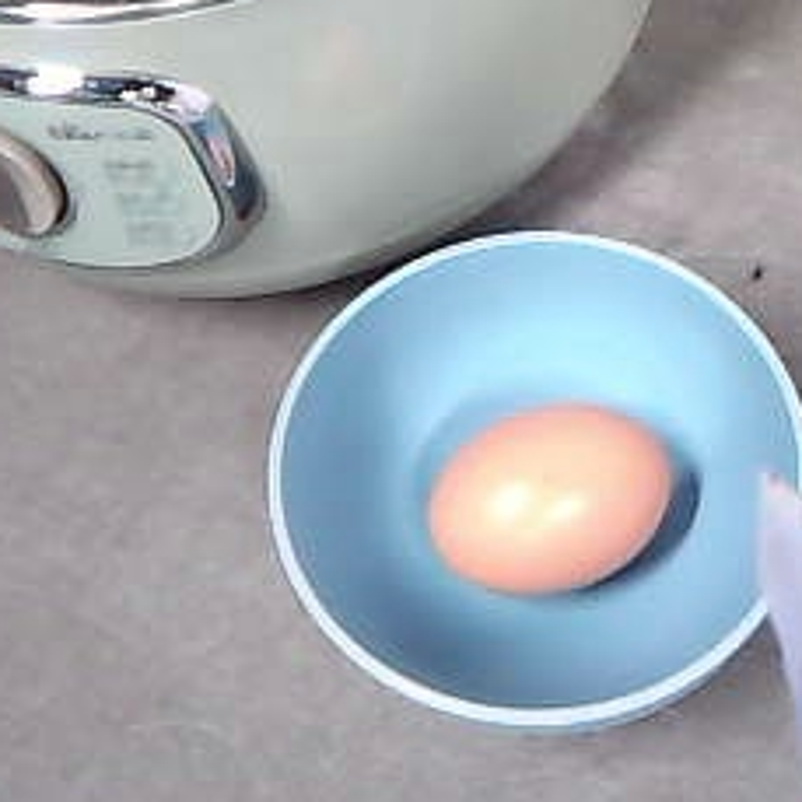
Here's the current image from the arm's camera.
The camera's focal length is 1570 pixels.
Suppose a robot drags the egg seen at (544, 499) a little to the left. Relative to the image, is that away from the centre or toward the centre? toward the centre
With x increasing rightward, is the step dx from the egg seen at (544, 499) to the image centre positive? no
